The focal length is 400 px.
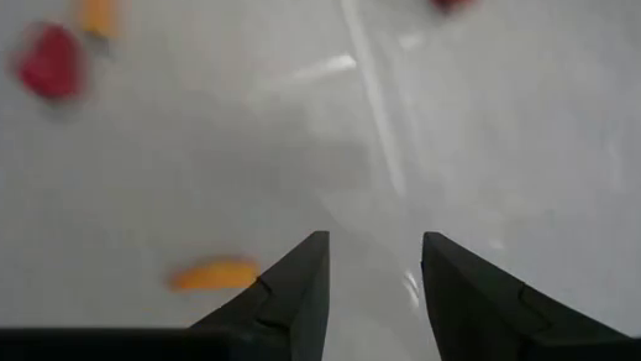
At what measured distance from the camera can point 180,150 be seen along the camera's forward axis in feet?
0.780

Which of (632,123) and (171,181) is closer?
(171,181)

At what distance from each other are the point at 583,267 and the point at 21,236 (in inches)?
14.29

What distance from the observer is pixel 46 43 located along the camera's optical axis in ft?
0.700

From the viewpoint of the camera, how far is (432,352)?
0.898 feet

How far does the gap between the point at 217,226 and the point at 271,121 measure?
0.071m

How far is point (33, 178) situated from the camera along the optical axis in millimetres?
232

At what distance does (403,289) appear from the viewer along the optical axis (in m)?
0.265

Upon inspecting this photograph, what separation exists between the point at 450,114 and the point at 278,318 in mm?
218

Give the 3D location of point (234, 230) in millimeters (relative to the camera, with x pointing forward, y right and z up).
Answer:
(248, -53, -31)

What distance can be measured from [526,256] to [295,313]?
0.256 metres

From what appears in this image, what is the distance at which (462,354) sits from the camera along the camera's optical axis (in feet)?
0.254

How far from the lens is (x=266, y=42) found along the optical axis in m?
0.233

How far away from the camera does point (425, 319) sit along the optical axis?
269 mm

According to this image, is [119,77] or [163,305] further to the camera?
[163,305]

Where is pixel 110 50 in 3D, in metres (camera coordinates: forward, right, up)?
(0.226, -0.117, 0.073)

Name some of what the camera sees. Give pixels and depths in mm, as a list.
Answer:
- orange stick (214, 276): 238 mm
- red pepper (51, 61): 208 mm
